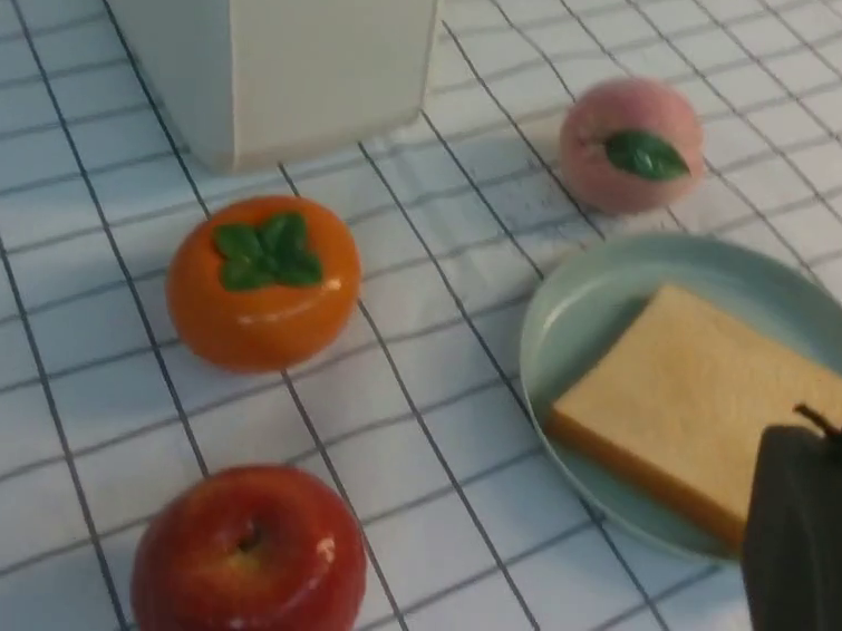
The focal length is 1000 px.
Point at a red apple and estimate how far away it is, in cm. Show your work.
Location: (250, 562)
Edges: (137, 548), (364, 548)
Apparent span = 364 - 137 = 227 px
True span ≈ 7.6 cm
Depth = focal length * true span / apparent span = 1000 * 7.6 / 227 = 33.5 cm
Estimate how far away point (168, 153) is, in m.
0.526
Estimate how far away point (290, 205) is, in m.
0.446
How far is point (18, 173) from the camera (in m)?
0.503
